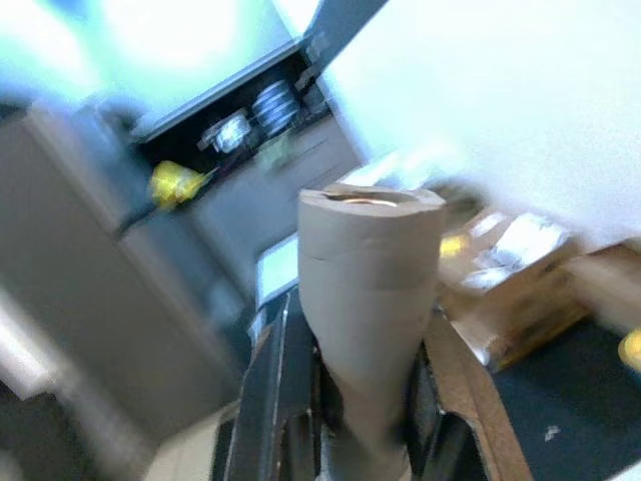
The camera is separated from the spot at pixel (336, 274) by 66 mm.
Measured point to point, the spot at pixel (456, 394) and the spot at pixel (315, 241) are 34 mm apart.
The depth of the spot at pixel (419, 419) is 73 mm.
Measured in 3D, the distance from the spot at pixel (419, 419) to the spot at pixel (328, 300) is 28 mm.
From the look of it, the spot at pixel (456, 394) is 67 mm from the camera.
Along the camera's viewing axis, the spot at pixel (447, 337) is 70 mm out.
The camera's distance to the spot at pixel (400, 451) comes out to 82 mm.
